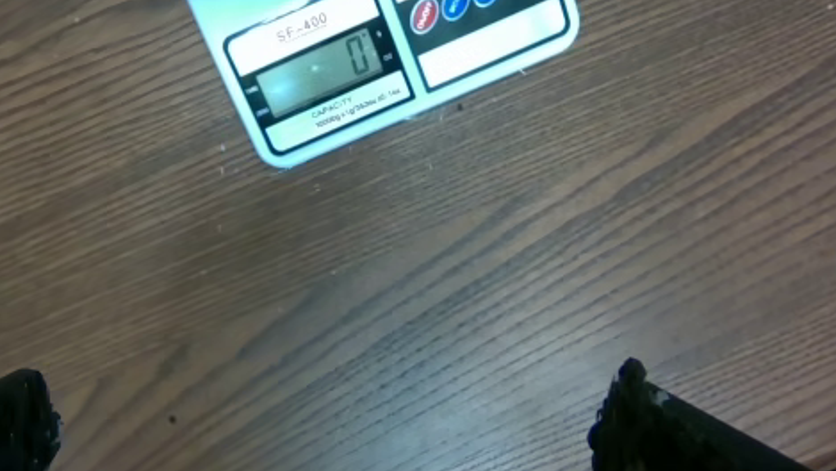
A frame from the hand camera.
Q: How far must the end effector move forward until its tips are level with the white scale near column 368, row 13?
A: It's 18.3 centimeters.
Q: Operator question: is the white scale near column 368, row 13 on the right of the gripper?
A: yes
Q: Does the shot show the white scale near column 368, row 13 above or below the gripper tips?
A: The white scale near column 368, row 13 appears above the gripper tips in the shot.
